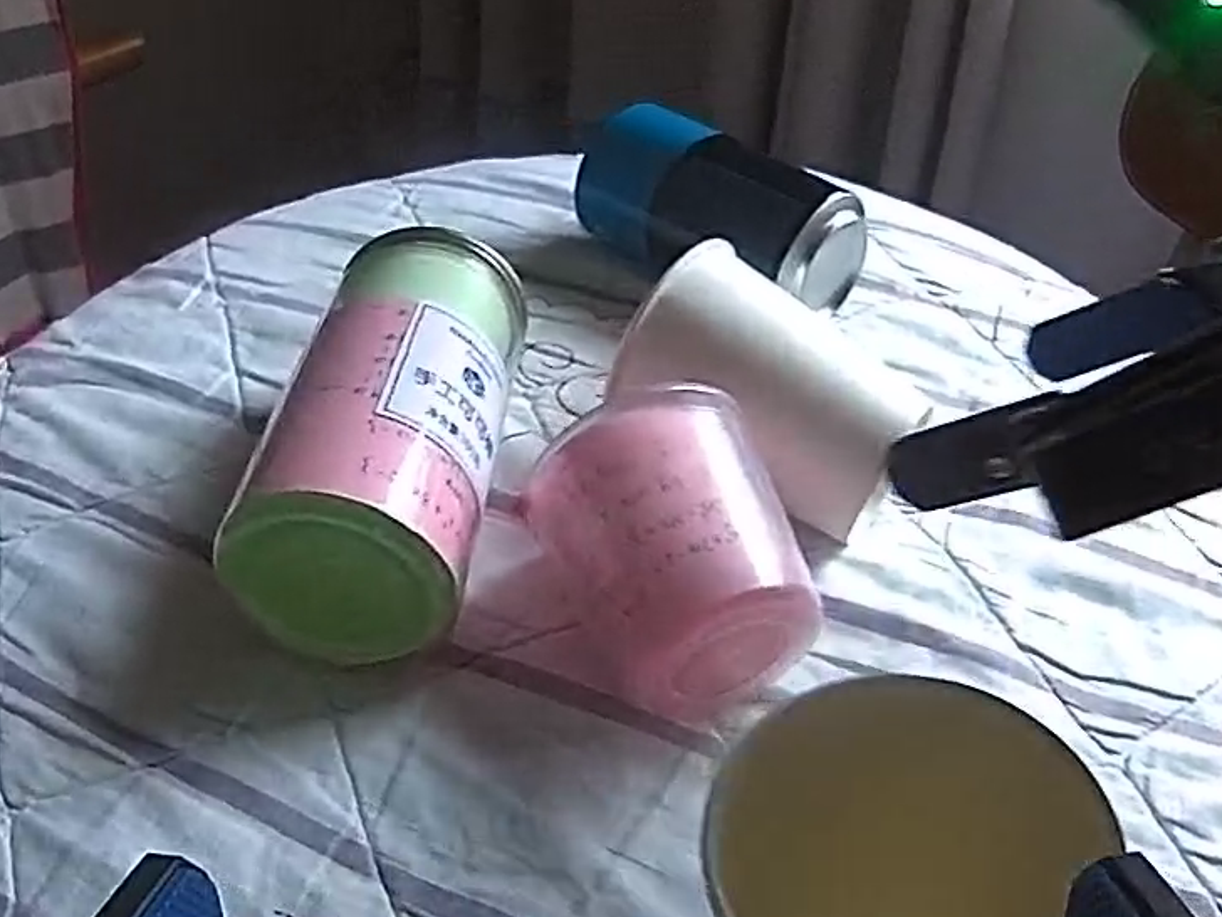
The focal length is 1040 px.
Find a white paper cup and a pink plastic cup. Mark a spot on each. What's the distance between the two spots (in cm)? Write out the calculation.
White paper cup: at (897, 828), depth ≈ 20.8 cm
Pink plastic cup: at (655, 503), depth ≈ 26.1 cm
Difference in the image plane ≈ 8.7 cm
Depth difference = 26.1 − 20.8 = 5.3 cm
Straight-line distance = √(difference in the image plane² + depth difference²) = √(8.7² + 5.3²) = 10.2 cm
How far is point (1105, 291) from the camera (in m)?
0.891
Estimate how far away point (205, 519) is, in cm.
31.7
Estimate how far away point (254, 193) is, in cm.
133.4
